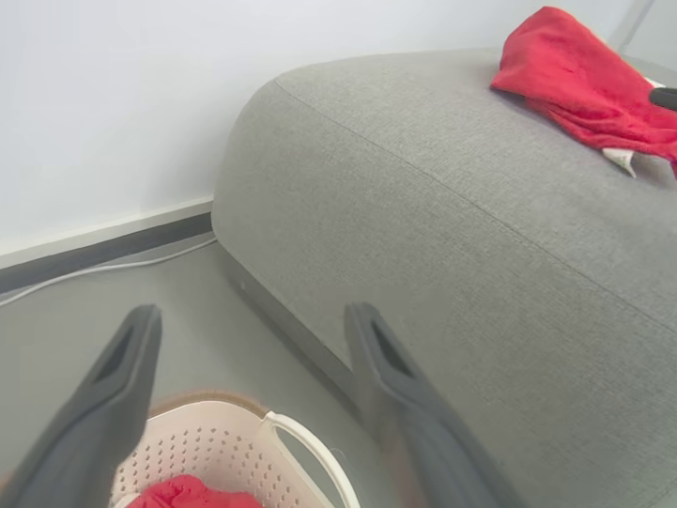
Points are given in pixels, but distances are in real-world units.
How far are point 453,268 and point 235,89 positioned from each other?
45.0cm

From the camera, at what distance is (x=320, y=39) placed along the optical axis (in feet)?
2.408

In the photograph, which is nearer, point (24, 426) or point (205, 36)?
point (24, 426)

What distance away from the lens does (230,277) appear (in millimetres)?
738

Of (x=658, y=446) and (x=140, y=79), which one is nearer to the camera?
(x=658, y=446)

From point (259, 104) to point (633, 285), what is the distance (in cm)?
40.0

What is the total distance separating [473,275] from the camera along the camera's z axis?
1.283 ft

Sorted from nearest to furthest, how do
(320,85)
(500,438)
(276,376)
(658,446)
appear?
(658,446) < (500,438) < (320,85) < (276,376)

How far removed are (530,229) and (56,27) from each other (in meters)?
0.501

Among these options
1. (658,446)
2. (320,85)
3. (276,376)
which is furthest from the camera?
(276,376)

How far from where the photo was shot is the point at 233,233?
589mm

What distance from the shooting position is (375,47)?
2.732ft

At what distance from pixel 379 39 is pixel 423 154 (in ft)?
1.599

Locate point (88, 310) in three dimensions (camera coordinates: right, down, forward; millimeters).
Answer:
(-351, 79, 600)

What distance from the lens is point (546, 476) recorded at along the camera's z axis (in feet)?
1.254

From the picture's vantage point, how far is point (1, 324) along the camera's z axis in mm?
537

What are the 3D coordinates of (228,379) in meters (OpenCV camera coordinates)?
(-0.142, 0.168, 0.584)

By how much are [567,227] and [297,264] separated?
0.856 feet

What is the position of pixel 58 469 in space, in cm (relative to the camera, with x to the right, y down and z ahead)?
(-4.0, 3.2, 5.9)

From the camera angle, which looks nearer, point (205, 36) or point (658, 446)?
point (658, 446)

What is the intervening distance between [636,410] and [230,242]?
451 mm

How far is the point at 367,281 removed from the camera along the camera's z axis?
45.6cm

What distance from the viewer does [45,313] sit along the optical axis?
0.573 m
